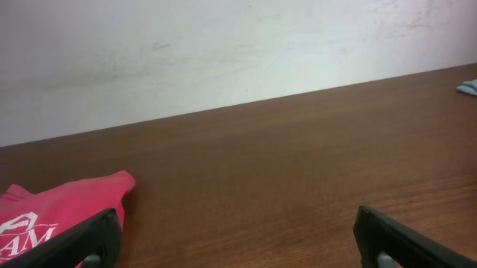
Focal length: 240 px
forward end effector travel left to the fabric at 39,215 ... 5.7 in
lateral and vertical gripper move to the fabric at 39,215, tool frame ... 9.5 in left and 5.6 in down
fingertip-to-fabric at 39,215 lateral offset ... 9.5 in left
